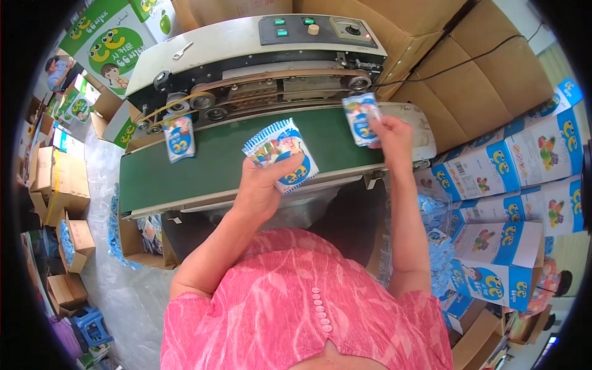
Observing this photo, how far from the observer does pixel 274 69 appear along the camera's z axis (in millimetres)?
284

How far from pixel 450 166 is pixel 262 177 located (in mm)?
885

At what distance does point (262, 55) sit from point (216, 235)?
0.307m

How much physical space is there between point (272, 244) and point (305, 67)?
0.334m

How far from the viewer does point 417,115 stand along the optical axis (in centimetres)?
41.5

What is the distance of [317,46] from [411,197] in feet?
1.038

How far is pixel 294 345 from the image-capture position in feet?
0.465

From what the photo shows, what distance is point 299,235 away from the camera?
1.231ft

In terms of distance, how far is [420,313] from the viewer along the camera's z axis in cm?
19.6

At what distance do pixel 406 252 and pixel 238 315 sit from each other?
28.7cm

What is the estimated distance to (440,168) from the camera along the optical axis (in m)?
0.797

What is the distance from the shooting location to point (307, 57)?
11.53 inches

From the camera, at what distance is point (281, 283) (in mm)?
241

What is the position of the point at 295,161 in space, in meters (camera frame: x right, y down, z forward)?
(-0.017, -0.035, 0.258)

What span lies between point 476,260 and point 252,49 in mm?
981

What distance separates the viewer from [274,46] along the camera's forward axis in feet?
0.845

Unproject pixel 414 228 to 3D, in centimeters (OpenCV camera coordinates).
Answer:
(18.8, 7.4, 29.5)

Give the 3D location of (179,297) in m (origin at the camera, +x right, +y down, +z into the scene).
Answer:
(-0.192, 0.165, 0.199)
